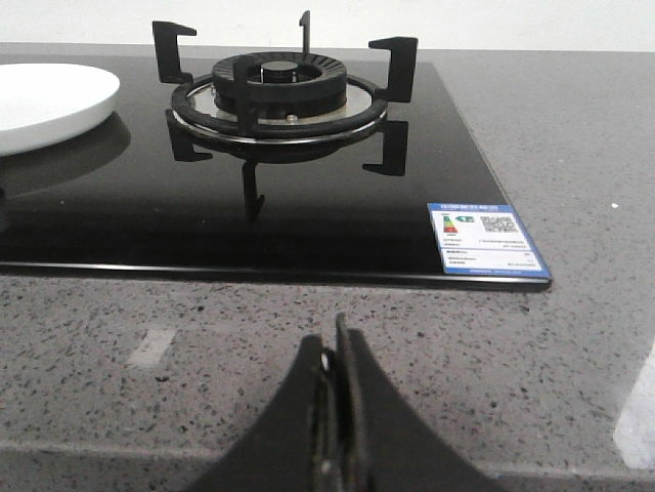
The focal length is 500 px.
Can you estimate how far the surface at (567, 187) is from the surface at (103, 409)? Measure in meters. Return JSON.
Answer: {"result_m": 0.282}
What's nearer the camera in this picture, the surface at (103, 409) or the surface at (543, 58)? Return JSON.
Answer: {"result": "surface at (103, 409)"}
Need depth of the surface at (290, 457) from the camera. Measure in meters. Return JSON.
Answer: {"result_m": 0.068}
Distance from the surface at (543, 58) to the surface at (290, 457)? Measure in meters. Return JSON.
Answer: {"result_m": 0.659}
